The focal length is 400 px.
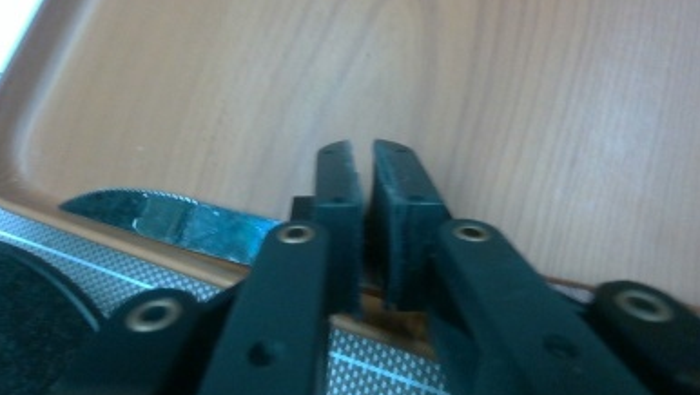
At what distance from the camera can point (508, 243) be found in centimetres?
7.1

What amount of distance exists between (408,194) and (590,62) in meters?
0.07

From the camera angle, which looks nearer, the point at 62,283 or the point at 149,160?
the point at 62,283

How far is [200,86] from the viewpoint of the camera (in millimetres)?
137

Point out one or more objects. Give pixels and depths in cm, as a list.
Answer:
- wooden tray (544, 120): 10.8 cm
- knife (175, 223): 11.8 cm
- dark round plate (11, 317): 11.0 cm

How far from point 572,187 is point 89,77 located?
0.561 ft

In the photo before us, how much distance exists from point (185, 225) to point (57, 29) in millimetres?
111

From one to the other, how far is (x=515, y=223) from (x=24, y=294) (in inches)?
5.37

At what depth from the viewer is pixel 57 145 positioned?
0.14m

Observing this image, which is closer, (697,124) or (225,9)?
(697,124)

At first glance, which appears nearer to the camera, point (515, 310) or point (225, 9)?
point (515, 310)

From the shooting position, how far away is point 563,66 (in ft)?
0.37

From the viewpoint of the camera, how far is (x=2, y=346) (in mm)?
110

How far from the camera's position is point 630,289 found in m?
0.06

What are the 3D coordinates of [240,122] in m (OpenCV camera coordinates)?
(-0.036, -0.025, 0.129)

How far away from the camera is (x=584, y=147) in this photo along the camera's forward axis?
0.342 feet

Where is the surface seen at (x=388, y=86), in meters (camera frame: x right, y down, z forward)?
(0.012, -0.034, 0.121)

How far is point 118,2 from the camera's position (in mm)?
160
